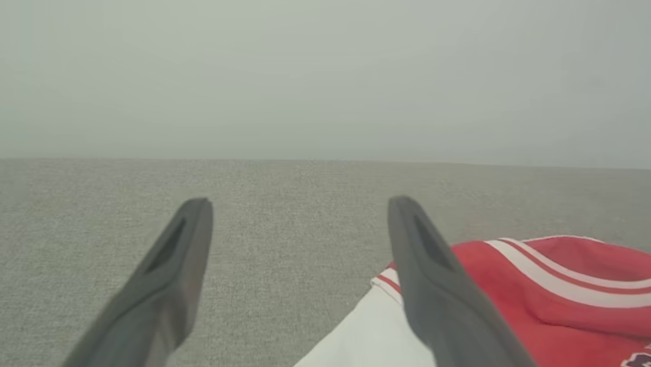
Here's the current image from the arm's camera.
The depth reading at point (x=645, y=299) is 26.4 cm.
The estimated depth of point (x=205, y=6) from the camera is 53.8 cm.
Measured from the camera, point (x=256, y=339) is 25.4 cm away.
